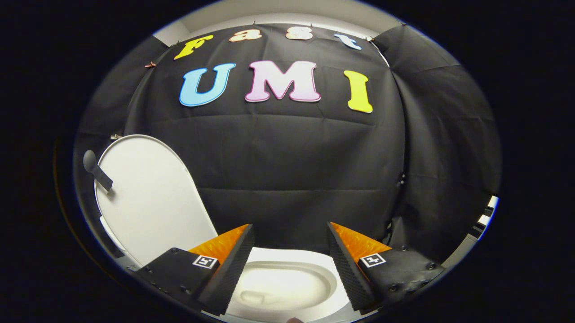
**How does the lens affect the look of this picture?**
It gives a wide, curved fisheye view with black around the edges.

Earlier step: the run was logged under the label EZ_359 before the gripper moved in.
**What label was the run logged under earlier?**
The run was logged under the label EZ_359.

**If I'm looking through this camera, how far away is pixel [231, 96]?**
It's about 59.9 centimeters away.

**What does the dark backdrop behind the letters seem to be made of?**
Black fabric

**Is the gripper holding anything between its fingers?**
No, the fingers are open and nothing is held between them.

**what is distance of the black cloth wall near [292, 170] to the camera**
Close to 66.4 centimeters.

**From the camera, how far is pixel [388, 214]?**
Somewhere near 76.9 centimeters.

